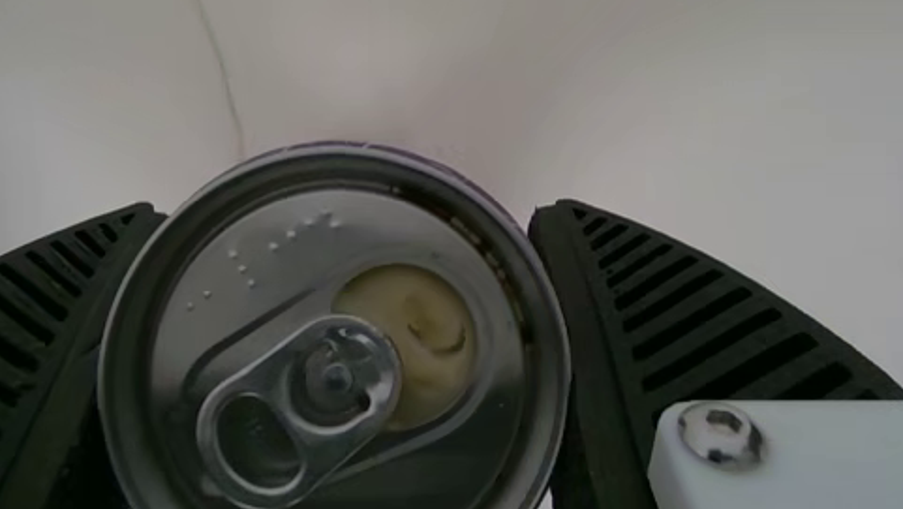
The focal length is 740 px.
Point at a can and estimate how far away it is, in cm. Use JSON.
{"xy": [333, 395], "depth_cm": 8.4}
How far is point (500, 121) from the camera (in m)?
0.24
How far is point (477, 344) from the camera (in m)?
0.09
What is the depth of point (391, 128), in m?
0.24
